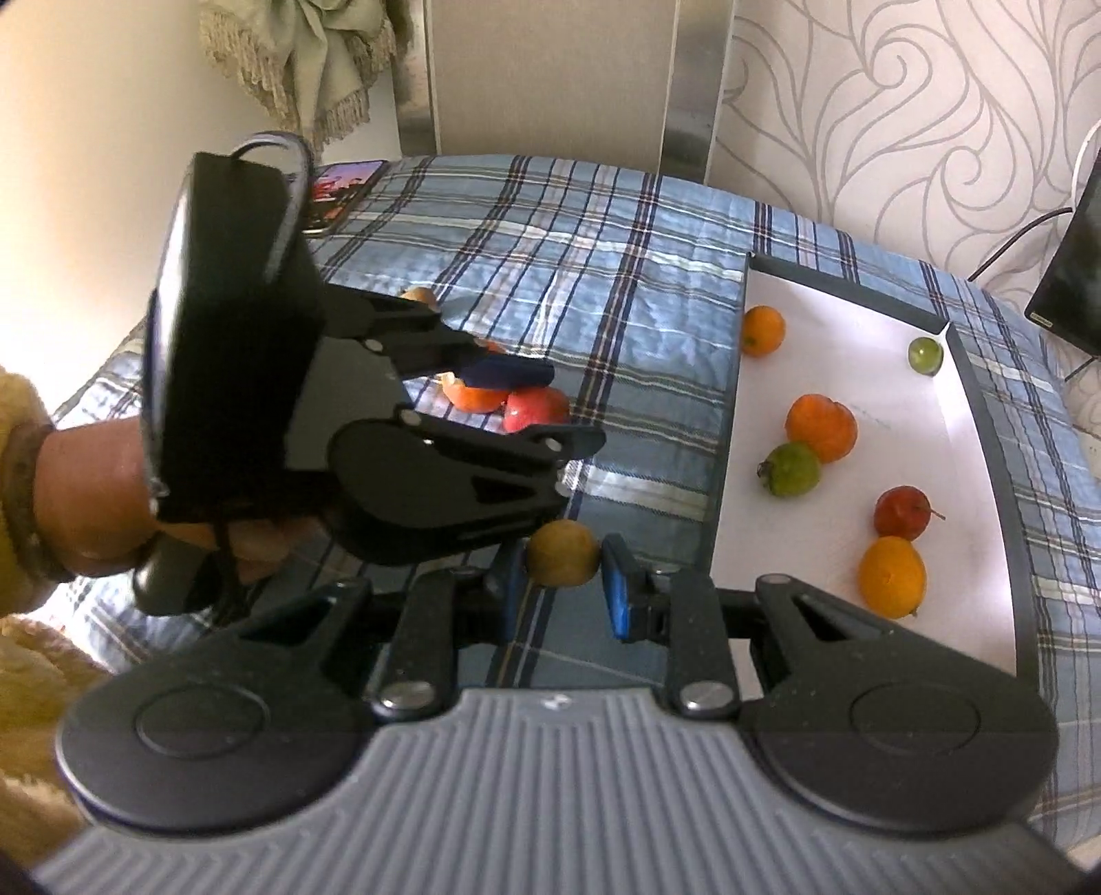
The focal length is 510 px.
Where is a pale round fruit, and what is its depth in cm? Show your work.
Position in the image: (563, 551)
Edges: (563, 519), (563, 586)
Size in the image = 586 - 519 = 67 px
Actual size ~ 1.9 cm
Distance = focal length * actual size / size in the image = 510 * 1.9 / 67 = 14.5 cm
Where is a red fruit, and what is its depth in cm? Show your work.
Position in the image: (529, 405)
Edges: (504, 413), (568, 401)
Size in the image = sqrt((568 - 504)**2 + (413 - 401)**2) = 65 px
Actual size ~ 3.2 cm
Distance = focal length * actual size / size in the image = 510 * 3.2 / 65 = 25.1 cm
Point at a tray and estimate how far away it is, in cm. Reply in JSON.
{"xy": [927, 430], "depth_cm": 27.3}
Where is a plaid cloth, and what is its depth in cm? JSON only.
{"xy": [602, 271], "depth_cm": 36.7}
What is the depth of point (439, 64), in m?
0.488
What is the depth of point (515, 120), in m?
0.524
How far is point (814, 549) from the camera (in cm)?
21.9
